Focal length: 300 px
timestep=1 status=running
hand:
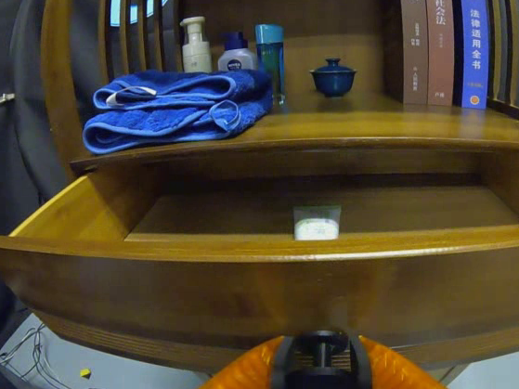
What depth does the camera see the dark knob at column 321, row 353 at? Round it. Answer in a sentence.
The camera sees the dark knob at column 321, row 353 at a depth of 0.11 m.
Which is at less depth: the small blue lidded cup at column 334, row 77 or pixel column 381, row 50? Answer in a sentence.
Between pixel column 381, row 50 and the small blue lidded cup at column 334, row 77, the nearer to the camera turns out to be the small blue lidded cup at column 334, row 77.
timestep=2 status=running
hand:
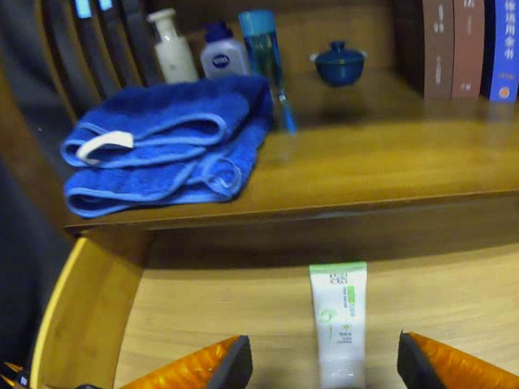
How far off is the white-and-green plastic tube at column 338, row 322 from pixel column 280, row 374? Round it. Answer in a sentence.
The distance from pixel column 280, row 374 to the white-and-green plastic tube at column 338, row 322 is 0.07 m.
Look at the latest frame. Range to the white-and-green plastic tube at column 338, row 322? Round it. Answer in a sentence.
From the lens, the white-and-green plastic tube at column 338, row 322 is about 0.23 m away.
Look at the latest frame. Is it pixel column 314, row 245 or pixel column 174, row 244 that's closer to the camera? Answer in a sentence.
Between pixel column 314, row 245 and pixel column 174, row 244, the one that comes first in depth is pixel column 314, row 245.
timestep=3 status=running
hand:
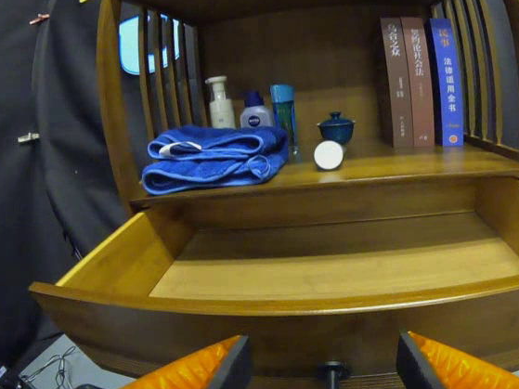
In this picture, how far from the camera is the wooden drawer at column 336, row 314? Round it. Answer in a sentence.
The depth at the wooden drawer at column 336, row 314 is 0.12 m.
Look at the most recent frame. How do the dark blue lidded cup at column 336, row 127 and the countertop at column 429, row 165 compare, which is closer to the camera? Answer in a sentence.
Of the two, the dark blue lidded cup at column 336, row 127 and the countertop at column 429, row 165, the one nearest the camera is the countertop.
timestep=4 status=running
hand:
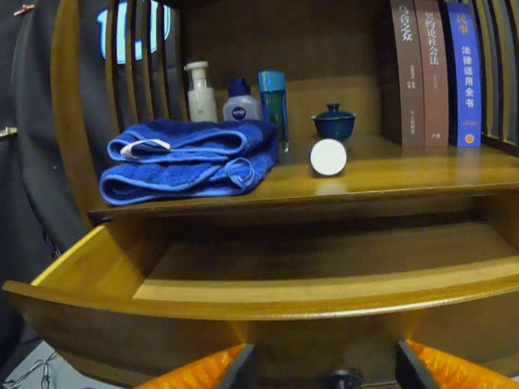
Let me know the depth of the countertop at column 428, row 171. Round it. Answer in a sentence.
The countertop at column 428, row 171 has a depth from the camera of 0.28 m.
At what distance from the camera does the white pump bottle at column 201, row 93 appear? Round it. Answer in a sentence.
Measured from the camera, the white pump bottle at column 201, row 93 is 0.46 m away.
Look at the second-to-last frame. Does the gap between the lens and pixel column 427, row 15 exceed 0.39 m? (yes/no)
yes
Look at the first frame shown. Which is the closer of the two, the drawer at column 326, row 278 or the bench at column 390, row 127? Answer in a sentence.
In the comparison between the drawer at column 326, row 278 and the bench at column 390, row 127, the closer to the camera is the drawer.
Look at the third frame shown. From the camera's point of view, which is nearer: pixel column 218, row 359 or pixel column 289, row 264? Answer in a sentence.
Of pixel column 289, row 264 and pixel column 218, row 359, the one nearer the lens is pixel column 218, row 359.
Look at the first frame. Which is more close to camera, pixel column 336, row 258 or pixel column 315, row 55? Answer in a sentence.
Out of pixel column 336, row 258 and pixel column 315, row 55, closest to the camera is pixel column 336, row 258.
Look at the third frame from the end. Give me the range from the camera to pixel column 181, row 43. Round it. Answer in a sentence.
Pixel column 181, row 43 has a depth from the camera of 0.34 m.
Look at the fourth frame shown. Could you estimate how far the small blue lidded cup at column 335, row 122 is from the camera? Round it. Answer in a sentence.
The z-distance from the camera to the small blue lidded cup at column 335, row 122 is 0.44 m.
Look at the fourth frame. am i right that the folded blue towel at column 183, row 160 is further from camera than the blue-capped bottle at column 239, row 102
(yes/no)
no
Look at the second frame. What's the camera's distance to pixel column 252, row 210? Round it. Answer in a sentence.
Relative to the camera, pixel column 252, row 210 sits at a depth of 0.21 m.
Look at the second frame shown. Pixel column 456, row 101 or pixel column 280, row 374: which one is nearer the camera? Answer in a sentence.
Of the two, pixel column 456, row 101 and pixel column 280, row 374, the one nearest the camera is pixel column 280, row 374.
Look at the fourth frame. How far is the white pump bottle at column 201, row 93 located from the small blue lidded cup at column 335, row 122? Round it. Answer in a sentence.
The vector from the white pump bottle at column 201, row 93 to the small blue lidded cup at column 335, row 122 has a length of 0.22 m.
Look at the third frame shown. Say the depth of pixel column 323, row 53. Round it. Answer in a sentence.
From where the picture was taken, pixel column 323, row 53 is about 0.59 m away.
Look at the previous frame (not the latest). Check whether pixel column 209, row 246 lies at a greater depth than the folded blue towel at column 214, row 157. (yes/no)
yes
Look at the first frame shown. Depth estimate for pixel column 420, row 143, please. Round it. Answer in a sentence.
Pixel column 420, row 143 lies at roughly 0.21 m from the camera.
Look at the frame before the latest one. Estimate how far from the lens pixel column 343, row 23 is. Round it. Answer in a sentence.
In camera coordinates, pixel column 343, row 23 has a depth of 0.55 m.
